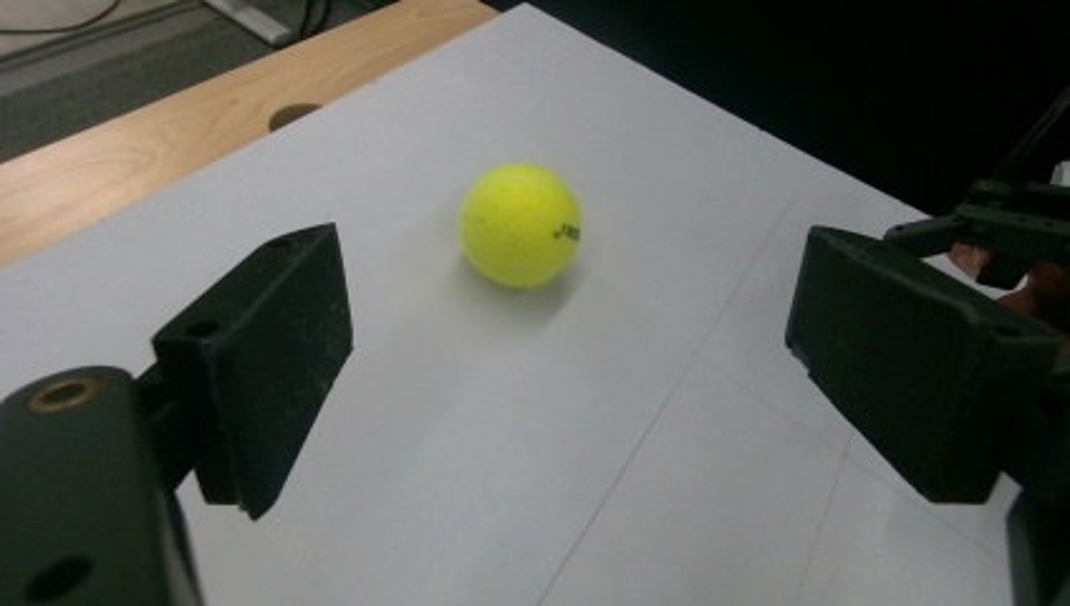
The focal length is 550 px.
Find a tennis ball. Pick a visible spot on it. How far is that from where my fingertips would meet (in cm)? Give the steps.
Where the fingertips would meet: pixel (558, 279), depth ≈ 10.8 cm
Tennis ball: pixel (521, 208), depth ≈ 27.0 cm
Ahead = object depth − fingertip depth = 27.0 − 10.8 = 16.2 cm
Right of the fingertips ≈ -1.1 cm
Down from the fingertips ≈ -4.2 cm
Total distance = √(ahead² + right² + down²) = √(16.2² + (-1.1)² + (-4.2)²) = 16.8 cm
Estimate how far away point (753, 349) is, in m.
0.322
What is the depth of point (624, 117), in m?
0.441
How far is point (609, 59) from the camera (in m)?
0.494
